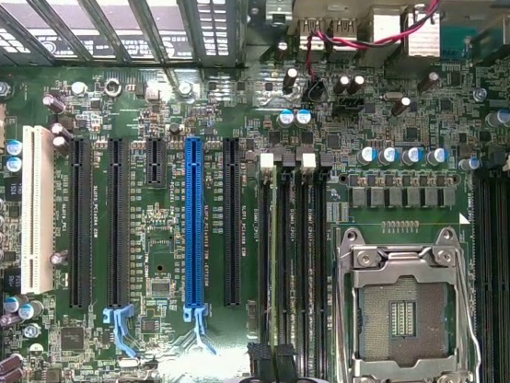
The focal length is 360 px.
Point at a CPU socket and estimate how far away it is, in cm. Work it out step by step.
Location: (402, 313)
Edges: (333, 318), (471, 318)
Size in pixels = 471 − 333 = 138 px
Actual size ≈ 7.9 cm
Distance from the camera = focal length × actual size ÷ size in pixels = 360 × 7.9 ÷ 138 = 20.6 cm
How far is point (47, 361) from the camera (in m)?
0.195
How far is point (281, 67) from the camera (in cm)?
20.6
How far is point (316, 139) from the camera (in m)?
0.206
